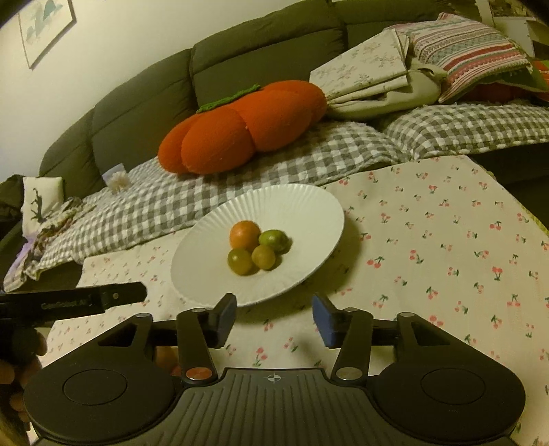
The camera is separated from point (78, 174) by nine hundred thirty-six millimetres.
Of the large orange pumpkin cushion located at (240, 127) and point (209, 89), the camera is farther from point (209, 89).
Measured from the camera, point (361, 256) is two hundred fifty-seven millimetres away.
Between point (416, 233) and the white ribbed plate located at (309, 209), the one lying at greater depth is the white ribbed plate located at (309, 209).
